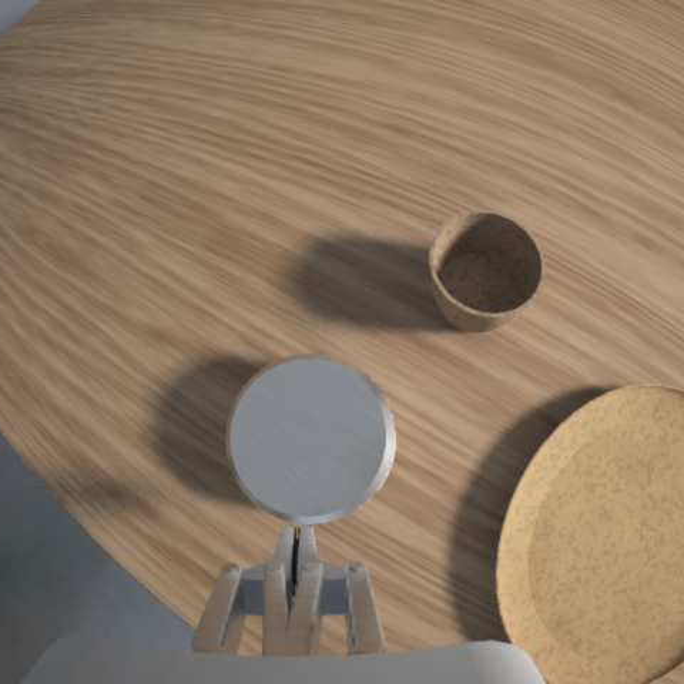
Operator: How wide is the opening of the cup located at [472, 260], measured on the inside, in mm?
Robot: 56
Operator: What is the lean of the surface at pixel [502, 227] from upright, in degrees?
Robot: 4
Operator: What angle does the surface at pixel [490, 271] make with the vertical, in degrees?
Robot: 90
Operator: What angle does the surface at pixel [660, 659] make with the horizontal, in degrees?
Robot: 22
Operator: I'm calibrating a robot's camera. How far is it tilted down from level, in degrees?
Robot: 72
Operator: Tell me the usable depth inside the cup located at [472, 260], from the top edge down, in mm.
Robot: 38
